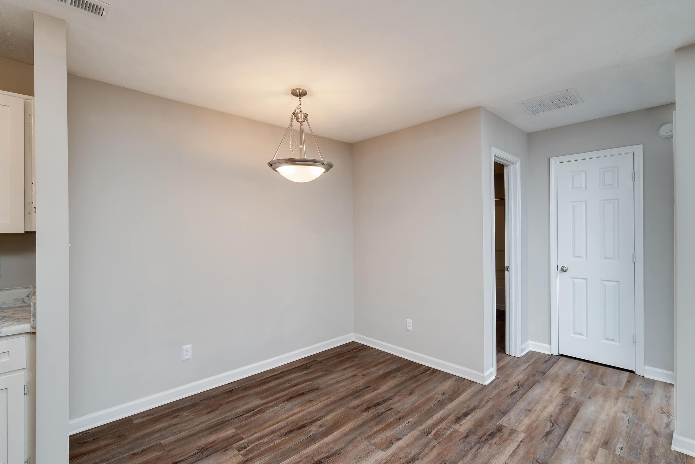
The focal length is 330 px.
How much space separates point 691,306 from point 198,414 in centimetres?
362

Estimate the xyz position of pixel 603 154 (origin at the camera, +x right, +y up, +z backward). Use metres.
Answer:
(2.73, 0.83, -3.55)

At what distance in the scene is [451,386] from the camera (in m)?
3.15

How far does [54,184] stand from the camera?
1.83 m

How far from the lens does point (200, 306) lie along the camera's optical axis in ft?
10.2

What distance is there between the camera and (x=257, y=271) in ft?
11.6

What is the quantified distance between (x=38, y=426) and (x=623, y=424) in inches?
151

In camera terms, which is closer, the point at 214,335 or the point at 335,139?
the point at 214,335

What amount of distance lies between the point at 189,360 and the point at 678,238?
3.90m

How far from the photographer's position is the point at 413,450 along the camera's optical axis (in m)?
2.25

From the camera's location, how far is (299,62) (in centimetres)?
236

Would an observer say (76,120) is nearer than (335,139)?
Yes

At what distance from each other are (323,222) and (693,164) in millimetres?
3274

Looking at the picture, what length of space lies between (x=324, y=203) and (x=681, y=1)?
130 inches

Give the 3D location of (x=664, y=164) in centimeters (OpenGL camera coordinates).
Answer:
(305, 64, -320)

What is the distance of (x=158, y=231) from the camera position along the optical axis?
288 centimetres

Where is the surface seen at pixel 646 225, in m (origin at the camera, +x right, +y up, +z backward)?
(2.95, 0.06, -3.29)

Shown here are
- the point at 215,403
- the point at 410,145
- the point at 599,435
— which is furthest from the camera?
the point at 410,145

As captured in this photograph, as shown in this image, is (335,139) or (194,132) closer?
(194,132)

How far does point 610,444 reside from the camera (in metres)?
2.29

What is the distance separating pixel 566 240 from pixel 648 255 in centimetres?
72

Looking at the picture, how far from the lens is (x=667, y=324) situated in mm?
3170

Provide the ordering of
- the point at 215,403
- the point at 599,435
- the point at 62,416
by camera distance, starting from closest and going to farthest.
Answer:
the point at 62,416
the point at 599,435
the point at 215,403
